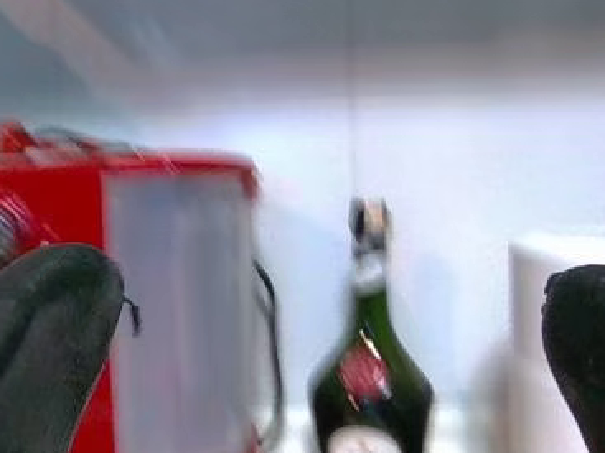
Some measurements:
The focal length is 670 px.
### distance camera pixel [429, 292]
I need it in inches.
Roughly 23.7 in

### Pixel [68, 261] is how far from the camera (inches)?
Roughly 3.4 in

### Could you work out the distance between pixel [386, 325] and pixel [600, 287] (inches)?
Roughly 17.9 in

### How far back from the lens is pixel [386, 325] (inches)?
Roughly 21.1 in

